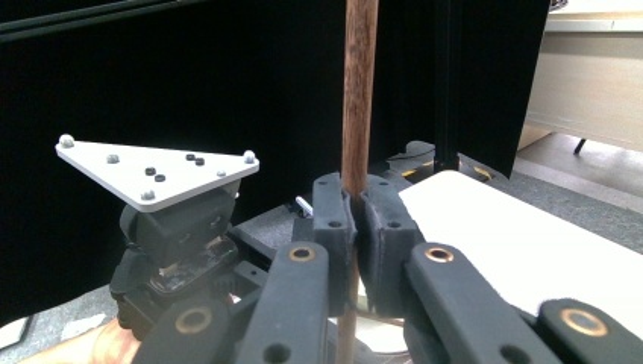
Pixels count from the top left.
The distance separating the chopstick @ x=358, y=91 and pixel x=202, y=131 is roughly 121.7 centimeters.
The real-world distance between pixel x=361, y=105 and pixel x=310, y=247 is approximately 4.2 centimeters.
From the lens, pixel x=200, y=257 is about 17.3 centimeters away.
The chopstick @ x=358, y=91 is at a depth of 8.9 centimeters.
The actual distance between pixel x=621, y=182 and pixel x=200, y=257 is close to 195.4 centimeters.
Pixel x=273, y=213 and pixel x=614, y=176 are 162.3 centimeters apart.
